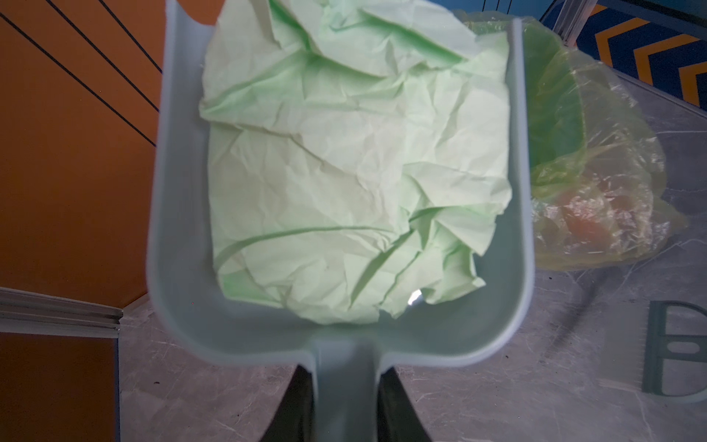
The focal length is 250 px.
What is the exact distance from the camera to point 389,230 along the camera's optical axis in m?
0.082

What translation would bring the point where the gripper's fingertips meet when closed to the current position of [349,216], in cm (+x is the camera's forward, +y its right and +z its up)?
(-1.3, 0.2, 5.1)

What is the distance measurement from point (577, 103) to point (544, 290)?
281 mm

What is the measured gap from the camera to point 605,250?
0.523 feet

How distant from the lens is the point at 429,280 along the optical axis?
0.291 feet

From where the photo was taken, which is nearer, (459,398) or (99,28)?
(99,28)

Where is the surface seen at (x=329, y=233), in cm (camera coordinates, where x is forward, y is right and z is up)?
(8.2, -0.5, -0.5)

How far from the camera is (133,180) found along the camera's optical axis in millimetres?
369

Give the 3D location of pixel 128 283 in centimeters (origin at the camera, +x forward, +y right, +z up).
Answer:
(50.5, -44.2, -12.9)

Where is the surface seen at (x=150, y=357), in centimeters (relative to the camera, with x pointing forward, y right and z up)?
(45.9, -36.2, -24.5)

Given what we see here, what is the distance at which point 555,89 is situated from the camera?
0.214 metres

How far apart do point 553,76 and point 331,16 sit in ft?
0.793

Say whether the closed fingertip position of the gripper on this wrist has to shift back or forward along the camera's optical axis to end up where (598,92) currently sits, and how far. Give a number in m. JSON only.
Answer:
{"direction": "forward", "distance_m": 0.093}

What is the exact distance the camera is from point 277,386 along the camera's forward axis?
1.285 ft

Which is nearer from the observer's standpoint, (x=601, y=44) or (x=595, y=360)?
(x=595, y=360)

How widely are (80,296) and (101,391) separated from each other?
0.549 feet

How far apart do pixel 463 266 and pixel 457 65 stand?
0.068 m

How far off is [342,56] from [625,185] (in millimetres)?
195

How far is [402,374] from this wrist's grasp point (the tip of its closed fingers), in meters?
0.326

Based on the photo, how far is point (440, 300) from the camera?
91 millimetres

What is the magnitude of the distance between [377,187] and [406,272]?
3.0cm

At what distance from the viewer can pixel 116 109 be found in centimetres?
30.2

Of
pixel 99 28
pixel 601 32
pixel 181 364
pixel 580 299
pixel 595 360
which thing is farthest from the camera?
pixel 601 32

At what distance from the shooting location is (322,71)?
0.084 metres

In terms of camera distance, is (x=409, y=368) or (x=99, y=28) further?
(x=409, y=368)

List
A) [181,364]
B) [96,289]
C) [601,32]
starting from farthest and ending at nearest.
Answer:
[601,32]
[96,289]
[181,364]

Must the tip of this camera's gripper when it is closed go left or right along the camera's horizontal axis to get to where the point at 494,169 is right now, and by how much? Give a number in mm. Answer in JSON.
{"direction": "right", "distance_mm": 53}
